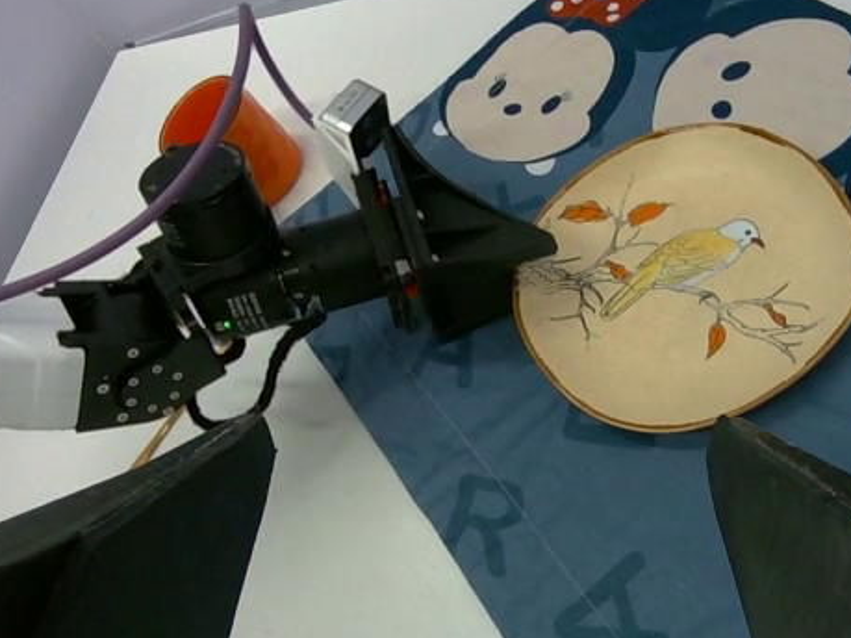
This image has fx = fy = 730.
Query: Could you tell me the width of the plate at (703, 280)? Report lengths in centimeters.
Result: 19.3
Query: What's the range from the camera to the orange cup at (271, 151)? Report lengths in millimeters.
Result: 617
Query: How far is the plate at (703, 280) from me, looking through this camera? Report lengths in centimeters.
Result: 42.7
